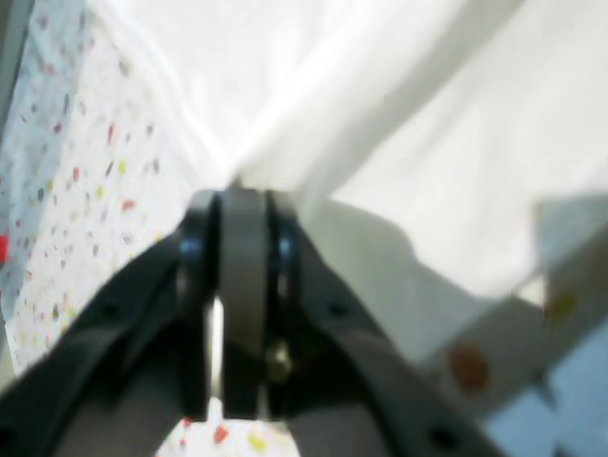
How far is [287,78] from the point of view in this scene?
8.97 inches

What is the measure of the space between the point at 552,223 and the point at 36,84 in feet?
1.55

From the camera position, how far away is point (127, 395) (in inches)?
3.10

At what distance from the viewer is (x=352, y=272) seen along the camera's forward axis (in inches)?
7.79

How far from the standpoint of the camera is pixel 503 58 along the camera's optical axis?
162 mm

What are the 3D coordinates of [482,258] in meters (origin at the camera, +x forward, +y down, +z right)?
(0.164, 0.009, 0.051)

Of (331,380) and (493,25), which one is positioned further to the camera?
(493,25)

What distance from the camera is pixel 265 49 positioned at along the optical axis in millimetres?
239

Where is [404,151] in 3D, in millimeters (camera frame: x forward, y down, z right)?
(185, -25, 32)

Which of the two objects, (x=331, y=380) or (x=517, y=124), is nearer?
(x=331, y=380)

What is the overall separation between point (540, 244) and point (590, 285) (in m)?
0.02

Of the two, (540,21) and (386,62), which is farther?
(386,62)

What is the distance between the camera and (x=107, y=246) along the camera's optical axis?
348mm

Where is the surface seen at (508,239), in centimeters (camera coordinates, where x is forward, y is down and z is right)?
(15.8, 0.4, 5.6)

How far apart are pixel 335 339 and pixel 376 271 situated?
110 mm

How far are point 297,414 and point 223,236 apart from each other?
36 millimetres

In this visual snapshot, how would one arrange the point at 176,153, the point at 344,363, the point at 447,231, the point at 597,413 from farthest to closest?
the point at 176,153 → the point at 447,231 → the point at 597,413 → the point at 344,363

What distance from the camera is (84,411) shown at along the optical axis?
66 millimetres

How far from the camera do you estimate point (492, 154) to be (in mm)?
163

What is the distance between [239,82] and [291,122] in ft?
0.14

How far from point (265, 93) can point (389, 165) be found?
0.08m

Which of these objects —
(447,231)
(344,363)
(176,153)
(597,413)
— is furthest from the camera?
(176,153)

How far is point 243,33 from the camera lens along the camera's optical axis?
9.86 inches
